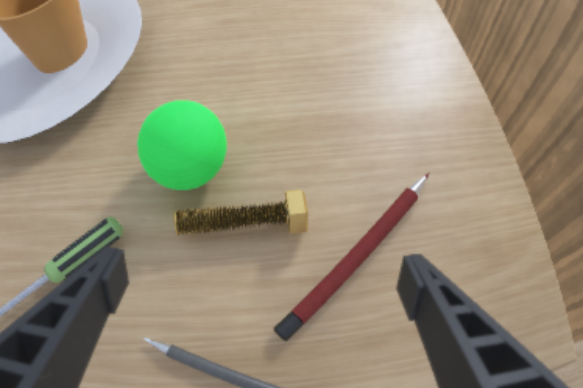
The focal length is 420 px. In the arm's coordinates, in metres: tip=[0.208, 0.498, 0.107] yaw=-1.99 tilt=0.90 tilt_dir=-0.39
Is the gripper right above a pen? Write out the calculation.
Pen: at (257, 384)
Going straight down, the gripper lands at: (270, 328)
Offset right in the picture ≈ -0.006 m
Offset up in the picture ≈ -0.032 m
Picture right, in the arm's axes = (cos(yaw), sin(yaw)) = (cos(-1.99), sin(-1.99)) = (-0.407, -0.913)
Picture up, in the arm's axes = (-sin(yaw), cos(yaw)) = (0.913, -0.407)
Move = offset right × picture right + offset up × picture up = -0.006 × (-0.407, -0.913) + (-0.032) × (0.913, -0.407) = (-0.027, 0.019) m
New position = tip + move = (0.208, 0.498) + (-0.027, 0.019) = (0.181, 0.517) m
Length of the move = √((-0.027)² + 0.019²) = 0.033 m
Lined up (within 0.02 m)? 0.033 ≥ 0.02, so no
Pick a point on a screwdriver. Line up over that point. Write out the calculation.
Screwdriver: at (63, 265)
Going straight down, the gripper lands at: (270, 328)
Offset right in the picture ≈ -0.128 m
Offset up in the picture ≈ 0.027 m
Picture right, in the arm's axes = (cos(yaw), sin(yaw)) = (cos(-1.99), sin(-1.99)) = (-0.407, -0.913)
Picture up, in the arm's axes = (-sin(yaw), cos(yaw)) = (0.913, -0.407)
Move = offset right × picture right + offset up × picture up = -0.128 × (-0.407, -0.913) + 0.027 × (0.913, -0.407) = (0.077, 0.106) m
New position = tip + move = (0.208, 0.498) + (0.077, 0.106) = (0.285, 0.604) m
Length of the move = √(0.077² + 0.106²) = 0.131 m
Lined up to begin with (within 0.02 m)? 0.131 ≥ 0.02, so no
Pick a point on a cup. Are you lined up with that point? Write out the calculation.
Cup: at (47, 24)
Going straight down, the gripper lands at: (270, 328)
Offset right in the picture ≈ -0.175 m
Offset up in the picture ≈ 0.199 m
Picture right, in the arm's axes = (cos(yaw), sin(yaw)) = (cos(-1.99), sin(-1.99)) = (-0.407, -0.913)
Picture up, in the arm's axes = (-sin(yaw), cos(yaw)) = (0.913, -0.407)
Move = offset right × picture right + offset up × picture up = -0.175 × (-0.407, -0.913) + 0.199 × (0.913, -0.407) = (0.253, 0.079) m
New position = tip + move = (0.208, 0.498) + (0.253, 0.079) = (0.461, 0.577) m
Length of the move = √(0.253² + 0.079²) = 0.265 m
Lined up (within 0.02 m)? 0.265 ≥ 0.02, so no
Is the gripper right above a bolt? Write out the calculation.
Bolt: at (247, 215)
Going straight down, the gripper lands at: (270, 328)
Offset right in the picture ≈ -0.015 m
Offset up in the picture ≈ 0.065 m
Picture right, in the arm's axes = (cos(yaw), sin(yaw)) = (cos(-1.99), sin(-1.99)) = (-0.407, -0.913)
Picture up, in the arm's axes = (-sin(yaw), cos(yaw)) = (0.913, -0.407)
Move = offset right × picture right + offset up × picture up = -0.015 × (-0.407, -0.913) + 0.065 × (0.913, -0.407) = (0.065, -0.013) m
New position = tip + move = (0.208, 0.498) + (0.065, -0.013) = (0.273, 0.485) m
Length of the move = √(0.065² + (-0.013)²) = 0.066 m
Lined up (within 0.02 m)? 0.066 ≥ 0.02, so no
